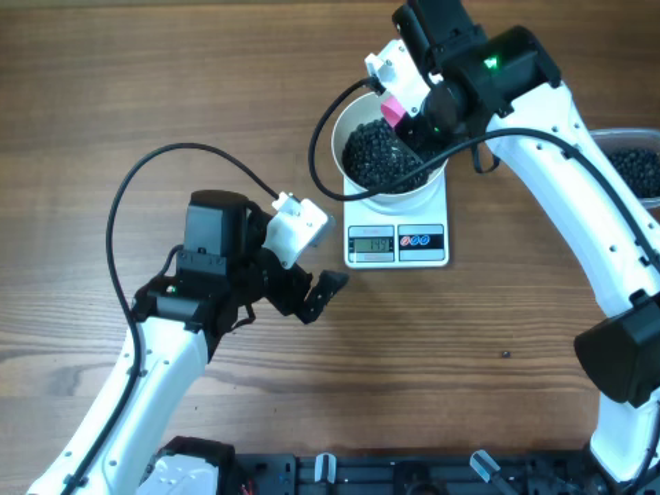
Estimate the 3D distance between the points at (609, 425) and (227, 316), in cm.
38.5
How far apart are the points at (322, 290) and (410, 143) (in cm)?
19.8
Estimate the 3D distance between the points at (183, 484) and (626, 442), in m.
0.431
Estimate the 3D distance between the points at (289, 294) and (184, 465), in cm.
21.0
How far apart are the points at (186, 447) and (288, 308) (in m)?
0.187
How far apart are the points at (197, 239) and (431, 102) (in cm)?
26.6
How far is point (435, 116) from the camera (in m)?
0.623
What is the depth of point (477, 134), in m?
0.523
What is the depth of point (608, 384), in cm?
50.6
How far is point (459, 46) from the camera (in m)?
0.546
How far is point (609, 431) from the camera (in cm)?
62.2
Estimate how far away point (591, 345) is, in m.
0.497
